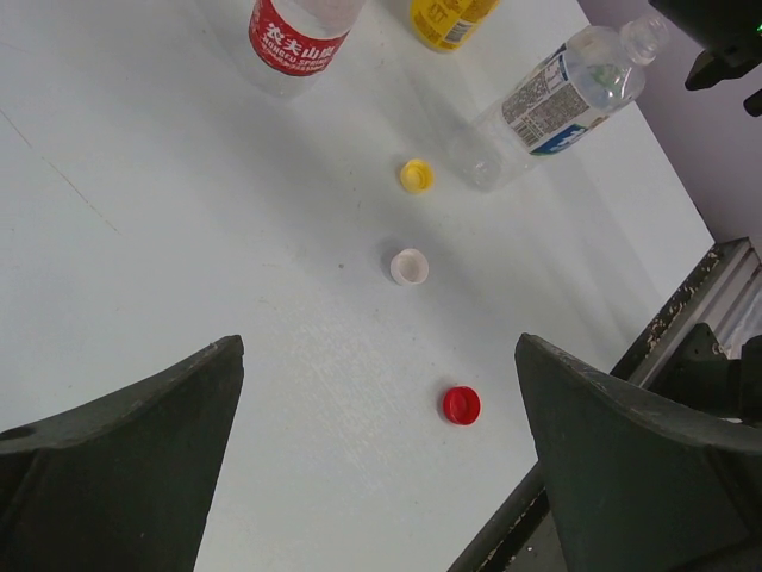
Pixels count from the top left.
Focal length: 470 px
Say someone nudges the bottle at (591, 76) straight toward the middle of the picture. Would it slide left or right?
left
If the yellow cap at (417, 175) slid steadily rightward across the picture while the bottle at (591, 76) stayed put, would their side-to-side gap shrink at first?
yes
If you read the image row by row starting at the bottom edge, which of the bottle at (591, 76) or the white cap at (408, 265) comes up first?
the white cap
Rejecting the object shown lower in the frame, which of the red cap at (461, 405) or the bottle at (591, 76) would be chosen?
the bottle
